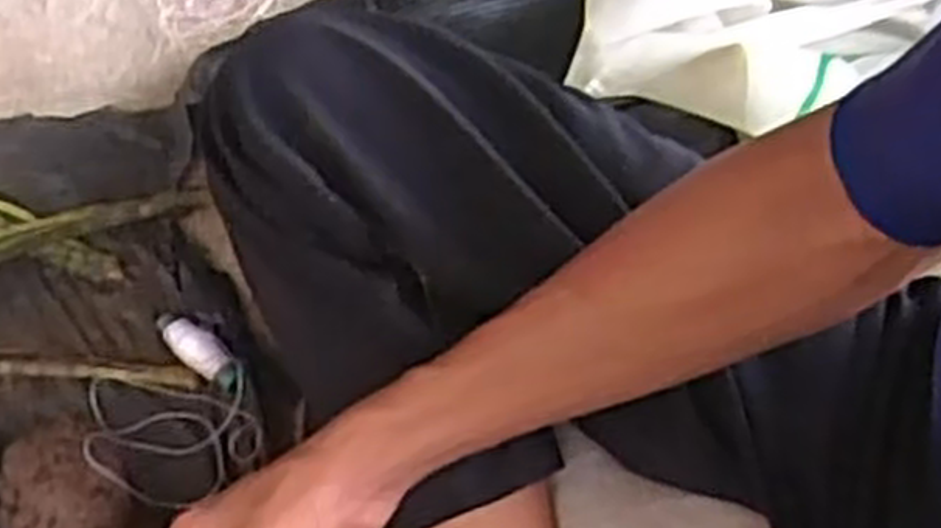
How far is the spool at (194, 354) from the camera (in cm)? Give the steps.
Endpoints: (163, 316), (237, 389)
Real size ≈ 5.6 cm
Size in pixels = sqrt((237 - 163)^2 + (389 - 316)^2) = 104 px
Focal length ≈ 1240 px
Depth = focal length * real size / size in pixels = 1240 * 5.6 / 104 = 66.8 cm
